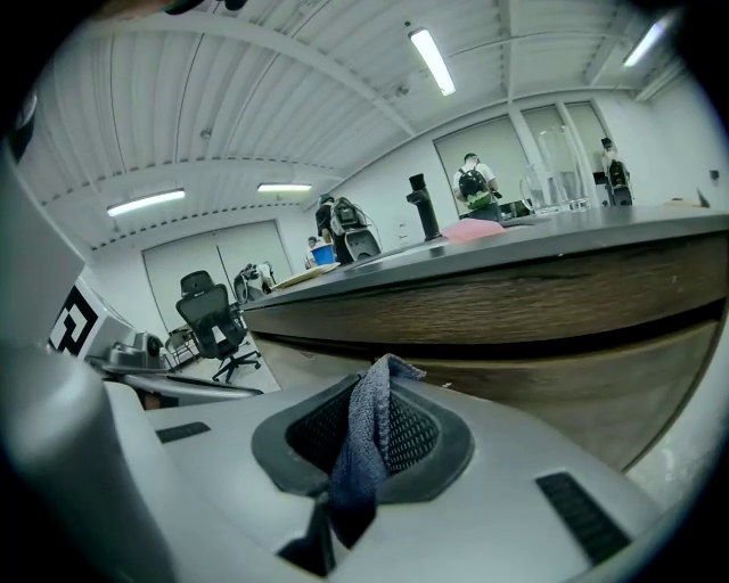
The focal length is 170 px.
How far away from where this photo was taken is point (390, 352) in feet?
0.550

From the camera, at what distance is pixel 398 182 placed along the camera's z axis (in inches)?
129.08

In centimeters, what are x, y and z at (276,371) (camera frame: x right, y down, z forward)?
(-23.0, 20.7, 39.2)

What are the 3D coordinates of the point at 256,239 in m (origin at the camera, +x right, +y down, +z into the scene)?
(-2.905, -1.388, 4.069)

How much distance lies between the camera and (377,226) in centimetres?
384.3

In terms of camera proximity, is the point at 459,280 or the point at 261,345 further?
the point at 261,345

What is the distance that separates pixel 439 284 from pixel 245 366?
2418mm

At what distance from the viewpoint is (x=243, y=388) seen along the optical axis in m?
0.112

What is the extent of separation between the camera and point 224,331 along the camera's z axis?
55.95 inches

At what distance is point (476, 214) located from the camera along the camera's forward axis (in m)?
1.782

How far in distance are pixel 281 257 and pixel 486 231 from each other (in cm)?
510.2

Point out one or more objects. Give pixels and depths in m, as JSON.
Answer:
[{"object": "dark blue cloth", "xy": [368, 438], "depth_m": 0.076}]

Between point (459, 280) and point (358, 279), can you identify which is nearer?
point (459, 280)

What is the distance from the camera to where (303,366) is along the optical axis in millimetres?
282

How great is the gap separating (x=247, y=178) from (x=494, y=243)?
13.299 feet

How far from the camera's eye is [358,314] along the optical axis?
6.33 inches

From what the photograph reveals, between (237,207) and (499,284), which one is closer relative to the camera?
(499,284)

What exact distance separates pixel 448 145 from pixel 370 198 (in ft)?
6.544
